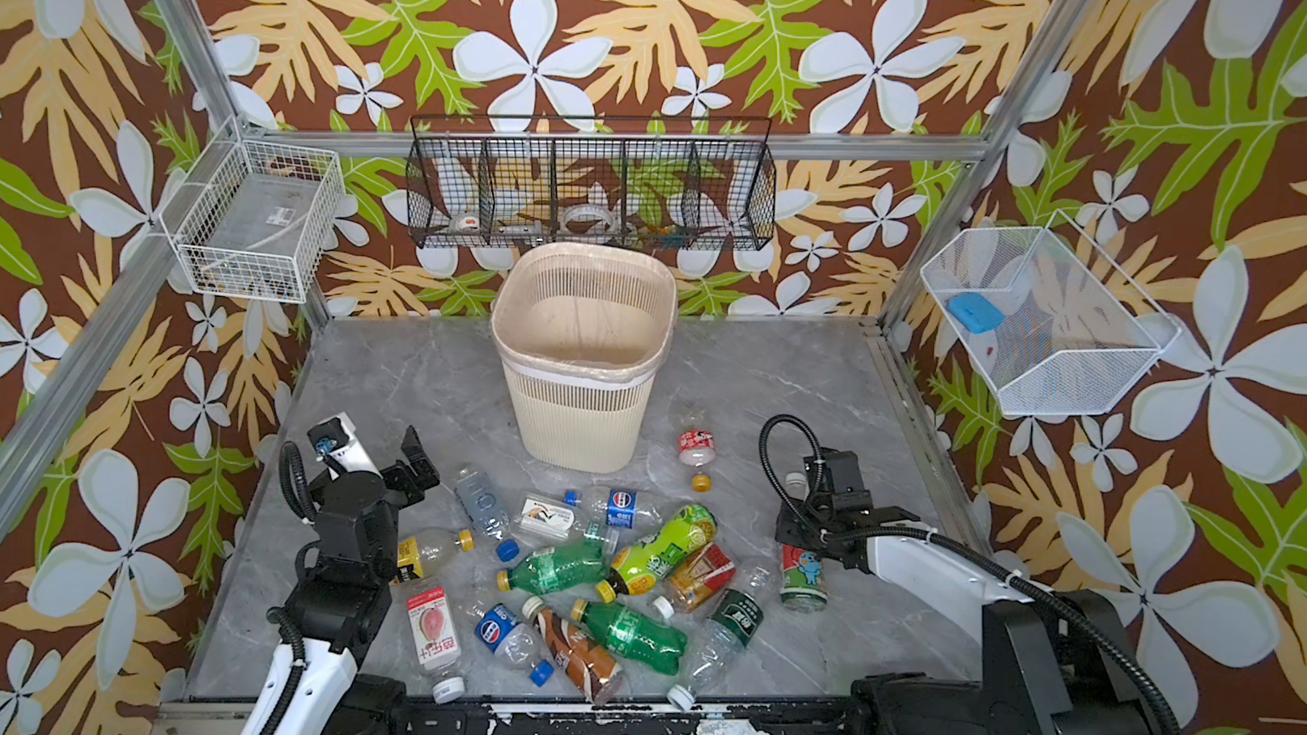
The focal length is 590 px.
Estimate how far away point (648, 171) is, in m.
0.96
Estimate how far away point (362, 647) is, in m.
0.56
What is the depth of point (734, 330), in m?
1.21
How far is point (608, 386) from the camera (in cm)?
79.1
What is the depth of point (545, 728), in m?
0.77
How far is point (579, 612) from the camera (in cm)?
82.0
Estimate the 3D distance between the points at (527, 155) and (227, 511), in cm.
73.6
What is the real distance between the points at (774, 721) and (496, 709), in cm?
36.4
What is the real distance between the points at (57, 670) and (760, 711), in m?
0.81
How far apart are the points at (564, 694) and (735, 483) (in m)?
0.43
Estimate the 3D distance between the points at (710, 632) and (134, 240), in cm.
88.8
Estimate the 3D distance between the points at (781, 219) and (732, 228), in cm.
8.7
